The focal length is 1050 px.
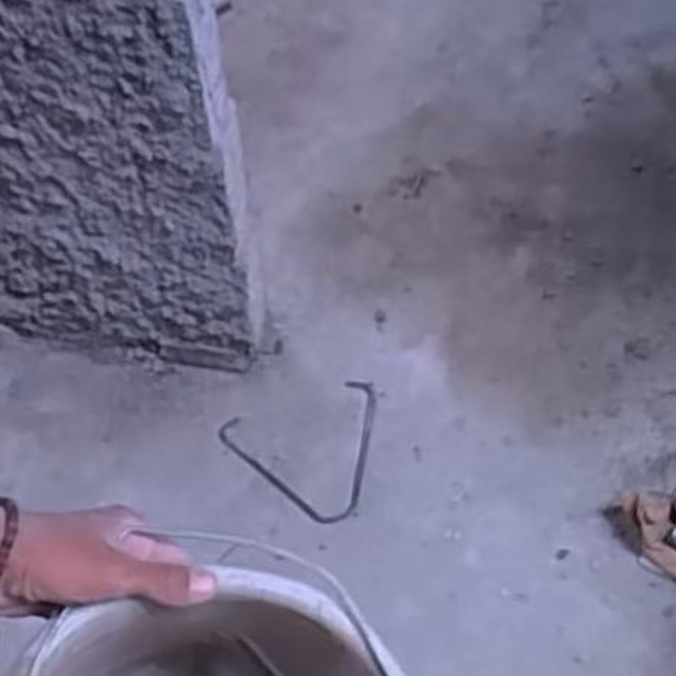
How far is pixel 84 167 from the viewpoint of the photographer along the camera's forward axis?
1275mm

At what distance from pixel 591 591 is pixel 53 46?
34.98 inches

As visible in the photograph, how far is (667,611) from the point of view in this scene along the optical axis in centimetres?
127.0

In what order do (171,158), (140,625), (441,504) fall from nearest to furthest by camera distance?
(140,625) → (171,158) → (441,504)

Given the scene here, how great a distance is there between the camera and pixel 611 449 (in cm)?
140.8

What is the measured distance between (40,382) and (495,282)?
0.692m

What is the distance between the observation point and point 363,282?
1.638 meters

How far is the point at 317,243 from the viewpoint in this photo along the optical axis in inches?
66.60

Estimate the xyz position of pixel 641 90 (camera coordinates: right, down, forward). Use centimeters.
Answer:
(51.5, -41.5, 186.9)

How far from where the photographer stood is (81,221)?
134.6cm

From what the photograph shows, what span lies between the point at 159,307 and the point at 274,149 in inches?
18.64

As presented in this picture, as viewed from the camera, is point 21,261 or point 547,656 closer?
point 547,656

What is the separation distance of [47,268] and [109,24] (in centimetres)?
40.5

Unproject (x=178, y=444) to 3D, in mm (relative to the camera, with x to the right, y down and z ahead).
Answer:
(-224, 150, 1470)

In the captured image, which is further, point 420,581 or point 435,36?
point 435,36

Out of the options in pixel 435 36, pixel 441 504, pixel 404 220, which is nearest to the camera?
pixel 441 504

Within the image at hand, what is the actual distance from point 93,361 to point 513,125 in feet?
2.596

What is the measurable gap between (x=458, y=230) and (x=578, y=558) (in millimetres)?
580

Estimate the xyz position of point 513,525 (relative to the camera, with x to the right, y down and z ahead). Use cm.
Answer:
(22.7, 24.3, 135.5)

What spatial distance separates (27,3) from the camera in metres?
1.115

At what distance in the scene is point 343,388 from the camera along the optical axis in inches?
59.34

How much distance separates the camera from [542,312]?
155.1cm

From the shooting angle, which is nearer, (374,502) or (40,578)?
(40,578)
